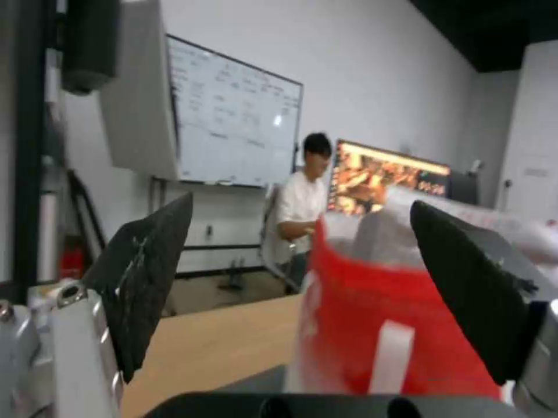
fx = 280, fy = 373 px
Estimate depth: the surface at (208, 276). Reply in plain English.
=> Somewhere near 3.18 m.
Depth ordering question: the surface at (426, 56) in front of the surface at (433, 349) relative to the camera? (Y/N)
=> N
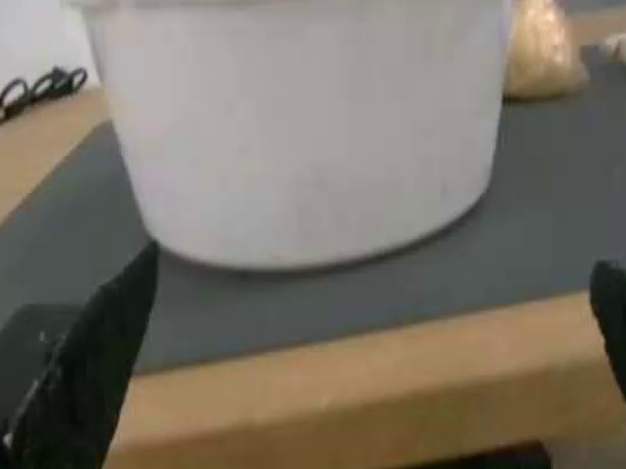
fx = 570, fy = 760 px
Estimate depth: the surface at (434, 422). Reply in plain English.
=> Somewhere near 0.18 m.
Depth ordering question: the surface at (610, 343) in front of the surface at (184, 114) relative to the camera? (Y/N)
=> Y
